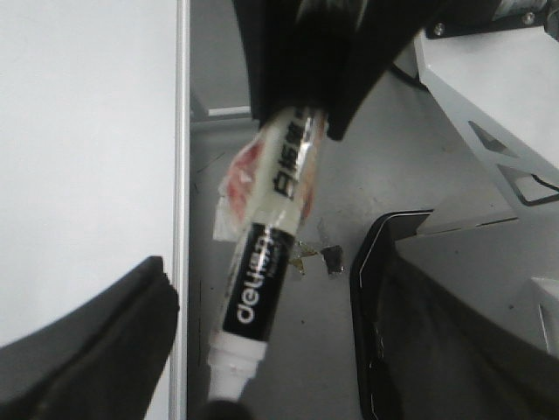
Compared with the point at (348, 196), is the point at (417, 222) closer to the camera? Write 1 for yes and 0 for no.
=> 1
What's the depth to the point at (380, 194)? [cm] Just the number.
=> 115.1
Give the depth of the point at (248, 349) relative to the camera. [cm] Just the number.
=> 11.1
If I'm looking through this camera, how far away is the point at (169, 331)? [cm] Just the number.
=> 11.1
